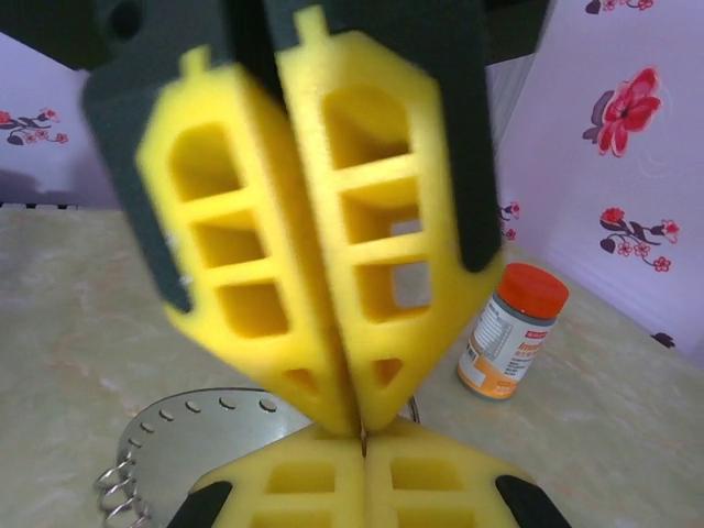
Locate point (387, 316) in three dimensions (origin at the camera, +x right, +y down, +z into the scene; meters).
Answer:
(0.005, 0.008, 0.065)

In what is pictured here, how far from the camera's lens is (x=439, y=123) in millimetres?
52

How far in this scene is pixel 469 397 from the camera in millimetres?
359

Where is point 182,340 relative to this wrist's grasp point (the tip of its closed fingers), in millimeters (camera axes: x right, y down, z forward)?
(-136, 22, 240)

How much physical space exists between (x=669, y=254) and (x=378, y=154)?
24.88 inches

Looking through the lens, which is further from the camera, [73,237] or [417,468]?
[73,237]

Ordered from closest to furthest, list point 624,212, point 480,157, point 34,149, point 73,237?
point 480,157 < point 73,237 < point 34,149 < point 624,212

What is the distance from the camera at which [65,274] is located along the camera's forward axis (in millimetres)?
366

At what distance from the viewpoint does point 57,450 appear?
0.773 feet

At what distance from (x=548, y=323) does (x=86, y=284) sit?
14.89 inches

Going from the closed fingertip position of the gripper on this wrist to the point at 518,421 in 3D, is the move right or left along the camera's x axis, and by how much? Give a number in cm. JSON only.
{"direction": "right", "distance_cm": 13.2}

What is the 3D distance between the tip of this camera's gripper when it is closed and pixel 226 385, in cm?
23.8

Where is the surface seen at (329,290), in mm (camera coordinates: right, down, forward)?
(-4, 4, 67)

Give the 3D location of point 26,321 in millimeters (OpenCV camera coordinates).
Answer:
(-240, 42, 309)

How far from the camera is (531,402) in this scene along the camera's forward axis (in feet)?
1.225

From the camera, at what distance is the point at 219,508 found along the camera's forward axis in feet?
0.190

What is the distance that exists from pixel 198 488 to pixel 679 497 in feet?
1.300

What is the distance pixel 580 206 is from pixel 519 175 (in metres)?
0.129

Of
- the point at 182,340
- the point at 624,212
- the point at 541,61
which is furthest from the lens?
the point at 541,61

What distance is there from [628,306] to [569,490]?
1.272 ft

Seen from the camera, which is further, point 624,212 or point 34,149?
point 624,212

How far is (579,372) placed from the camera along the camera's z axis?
432mm

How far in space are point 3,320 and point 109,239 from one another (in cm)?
14.2

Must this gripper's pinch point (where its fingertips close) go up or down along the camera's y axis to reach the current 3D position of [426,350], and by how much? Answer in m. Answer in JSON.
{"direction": "up", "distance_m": 0.024}

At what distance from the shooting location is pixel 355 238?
0.060 meters

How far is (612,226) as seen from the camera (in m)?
0.612
